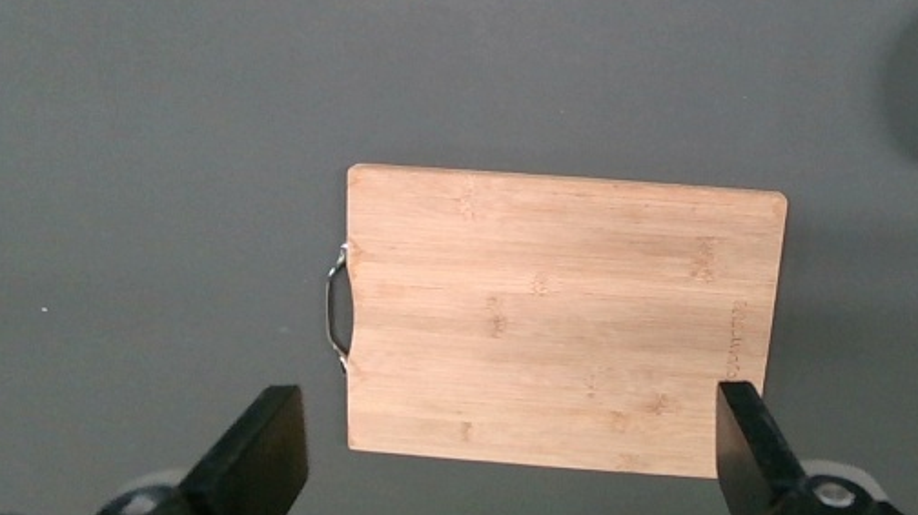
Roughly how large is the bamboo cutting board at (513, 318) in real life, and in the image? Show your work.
Actual size ≈ 32.7 cm
Endpoints: (353, 307), (769, 337)
Apparent size = √((769 − 353)² + (337 − 307)²) = 417 px
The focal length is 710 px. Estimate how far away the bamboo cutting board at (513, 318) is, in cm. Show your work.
Depth = focal length × actual size ÷ apparent size = 710 × 32.7 ÷ 417 = 55.7 cm
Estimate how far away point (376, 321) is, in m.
0.560
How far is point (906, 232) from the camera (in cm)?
54.2
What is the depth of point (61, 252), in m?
0.566
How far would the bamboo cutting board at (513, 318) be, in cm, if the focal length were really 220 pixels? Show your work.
Depth = focal length × actual size ÷ apparent size = 220 × 32.7 ÷ 417 = 17.3 cm
